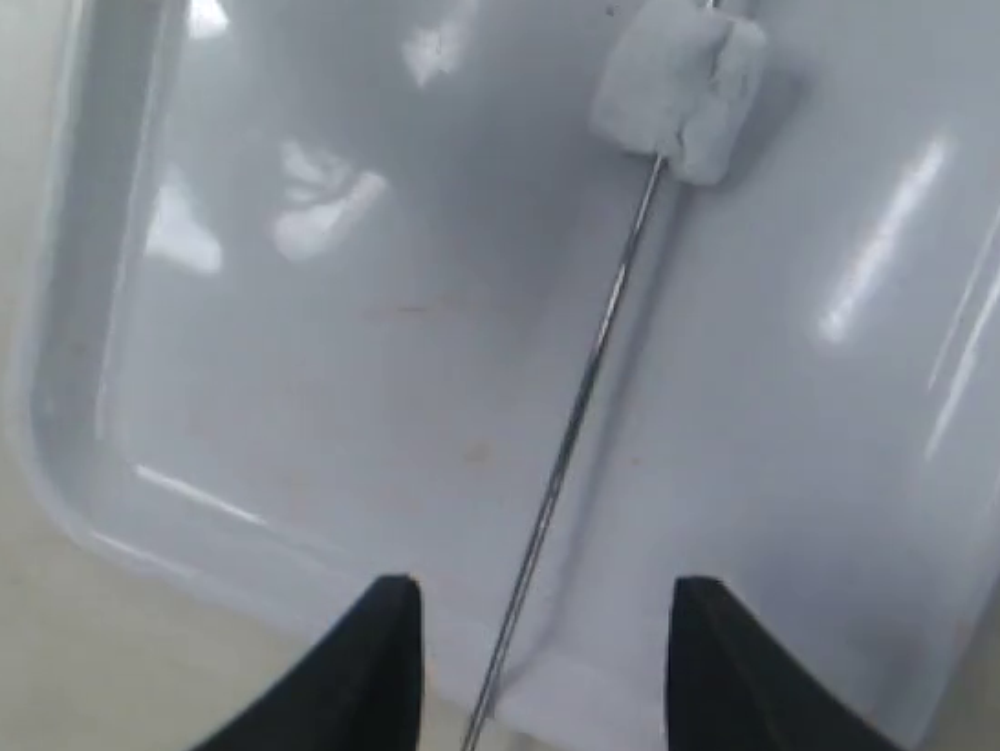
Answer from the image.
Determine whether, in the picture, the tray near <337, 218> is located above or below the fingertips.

Above

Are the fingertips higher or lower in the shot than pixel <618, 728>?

Higher

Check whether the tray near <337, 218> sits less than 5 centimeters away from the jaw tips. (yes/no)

No

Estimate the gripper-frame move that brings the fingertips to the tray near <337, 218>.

Left: 4.2 centimeters, then up: 4.3 centimeters, then forward: 8.2 centimeters

